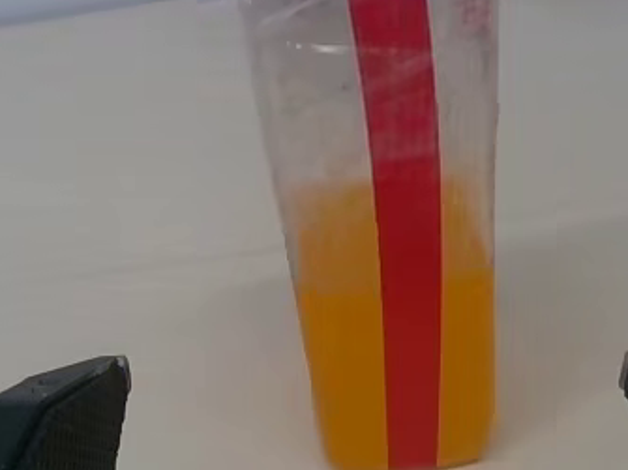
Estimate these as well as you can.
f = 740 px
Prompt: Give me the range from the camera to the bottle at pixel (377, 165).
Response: Looks like 13.6 centimeters.

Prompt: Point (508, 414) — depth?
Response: Maybe 18.4 centimeters.

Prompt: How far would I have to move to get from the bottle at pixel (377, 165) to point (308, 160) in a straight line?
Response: 1.3 centimeters or so.

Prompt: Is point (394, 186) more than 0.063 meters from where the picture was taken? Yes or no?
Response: Yes.

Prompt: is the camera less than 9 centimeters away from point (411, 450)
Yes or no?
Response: No.

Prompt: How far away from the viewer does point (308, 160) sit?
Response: Looks like 13.8 centimeters.

